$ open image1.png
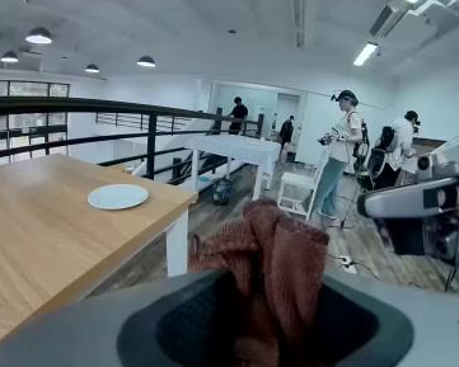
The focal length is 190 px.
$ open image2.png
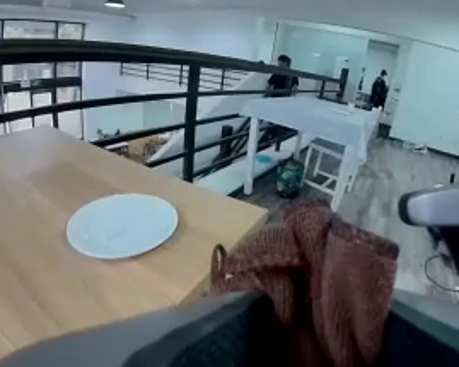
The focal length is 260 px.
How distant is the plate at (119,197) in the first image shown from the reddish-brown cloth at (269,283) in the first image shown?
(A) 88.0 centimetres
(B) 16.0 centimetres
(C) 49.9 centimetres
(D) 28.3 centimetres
C
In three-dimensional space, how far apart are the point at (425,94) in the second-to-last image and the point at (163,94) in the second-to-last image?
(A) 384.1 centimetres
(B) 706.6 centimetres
B
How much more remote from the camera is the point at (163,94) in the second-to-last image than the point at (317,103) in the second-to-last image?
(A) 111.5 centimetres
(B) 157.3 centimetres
A
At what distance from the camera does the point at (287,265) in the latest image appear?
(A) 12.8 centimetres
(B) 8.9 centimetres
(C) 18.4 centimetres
B
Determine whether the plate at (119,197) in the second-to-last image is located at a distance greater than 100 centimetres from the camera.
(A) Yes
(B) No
B
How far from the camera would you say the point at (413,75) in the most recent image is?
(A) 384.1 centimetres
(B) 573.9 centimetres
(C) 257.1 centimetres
A
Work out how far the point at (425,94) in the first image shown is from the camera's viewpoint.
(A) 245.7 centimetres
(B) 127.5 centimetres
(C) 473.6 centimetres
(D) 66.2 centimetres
A
